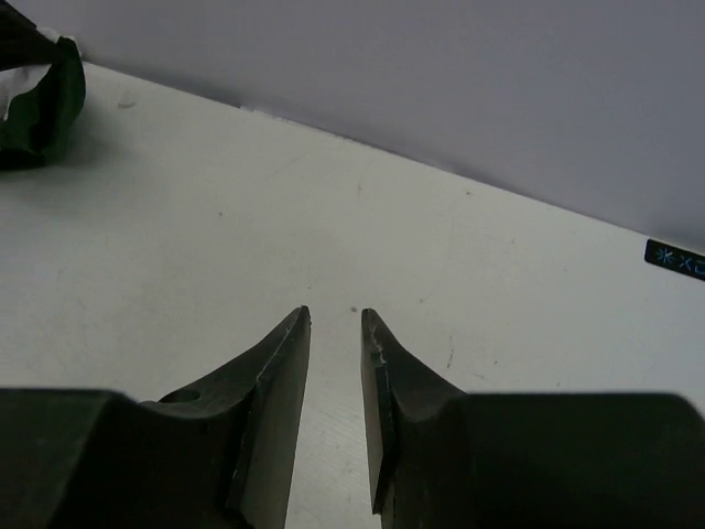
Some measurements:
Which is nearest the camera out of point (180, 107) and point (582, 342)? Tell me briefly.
Closer: point (582, 342)
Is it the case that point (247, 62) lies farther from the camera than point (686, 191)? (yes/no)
Yes.
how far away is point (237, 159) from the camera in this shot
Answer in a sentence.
The depth is 57.2 cm.
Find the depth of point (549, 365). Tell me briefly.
Around 42.7 cm.
